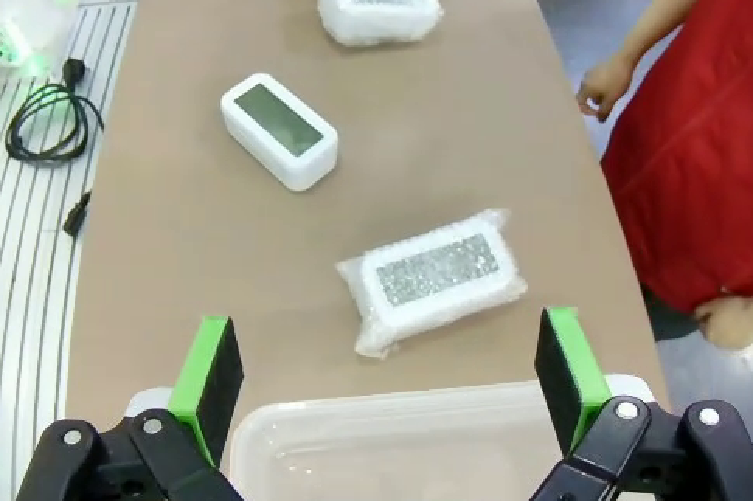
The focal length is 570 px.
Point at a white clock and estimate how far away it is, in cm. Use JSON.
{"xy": [274, 124], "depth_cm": 59.5}
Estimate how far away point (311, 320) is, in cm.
52.5
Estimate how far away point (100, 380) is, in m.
0.471
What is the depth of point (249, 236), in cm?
57.0
